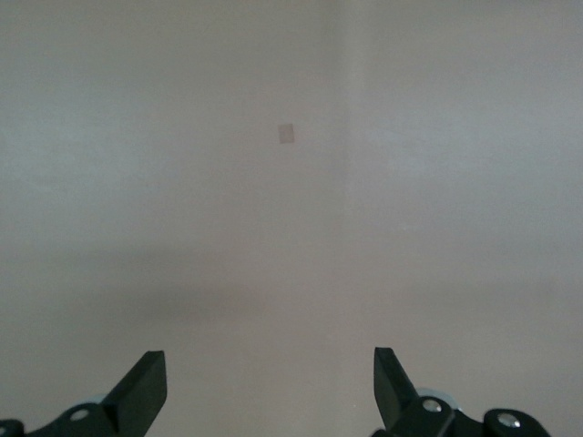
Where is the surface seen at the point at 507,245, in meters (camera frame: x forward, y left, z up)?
(0.586, -0.357, -0.038)

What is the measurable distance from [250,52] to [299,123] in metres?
0.13

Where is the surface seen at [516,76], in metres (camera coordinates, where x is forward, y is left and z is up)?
(0.561, -0.355, 0.235)

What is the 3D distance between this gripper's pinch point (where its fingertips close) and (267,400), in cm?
50.0

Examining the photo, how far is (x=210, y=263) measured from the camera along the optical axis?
0.57 meters

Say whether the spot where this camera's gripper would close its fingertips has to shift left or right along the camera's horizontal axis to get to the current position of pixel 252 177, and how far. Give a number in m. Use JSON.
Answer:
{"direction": "left", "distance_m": 0.056}

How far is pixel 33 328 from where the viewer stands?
0.58 metres

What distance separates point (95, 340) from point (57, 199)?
237 millimetres

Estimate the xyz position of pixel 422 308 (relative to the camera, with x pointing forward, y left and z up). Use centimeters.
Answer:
(59.2, -21.5, -14.4)

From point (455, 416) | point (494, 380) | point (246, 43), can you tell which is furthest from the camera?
point (494, 380)

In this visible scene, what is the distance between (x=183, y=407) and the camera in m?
0.60

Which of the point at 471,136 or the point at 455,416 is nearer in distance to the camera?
the point at 455,416

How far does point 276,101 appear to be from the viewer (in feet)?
1.82

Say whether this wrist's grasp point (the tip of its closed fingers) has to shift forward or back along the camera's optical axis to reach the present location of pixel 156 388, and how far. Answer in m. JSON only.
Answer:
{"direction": "back", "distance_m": 0.023}

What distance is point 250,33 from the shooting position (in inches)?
21.38

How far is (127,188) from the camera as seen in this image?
560mm

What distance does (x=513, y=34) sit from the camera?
55.5 centimetres

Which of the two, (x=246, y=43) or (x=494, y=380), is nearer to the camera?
(x=246, y=43)

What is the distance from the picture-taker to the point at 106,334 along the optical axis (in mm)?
581

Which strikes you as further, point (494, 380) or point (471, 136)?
point (494, 380)

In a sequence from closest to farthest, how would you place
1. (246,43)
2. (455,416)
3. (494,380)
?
1. (455,416)
2. (246,43)
3. (494,380)

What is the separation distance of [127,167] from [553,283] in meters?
0.73

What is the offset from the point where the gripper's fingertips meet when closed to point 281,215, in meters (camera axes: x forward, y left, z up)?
(0.407, 0.010, 0.074)

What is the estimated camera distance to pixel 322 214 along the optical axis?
0.57 metres

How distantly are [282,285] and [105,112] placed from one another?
15.44 inches

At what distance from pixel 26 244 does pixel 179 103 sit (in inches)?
13.22

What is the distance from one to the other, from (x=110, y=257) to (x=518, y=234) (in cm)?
67.4
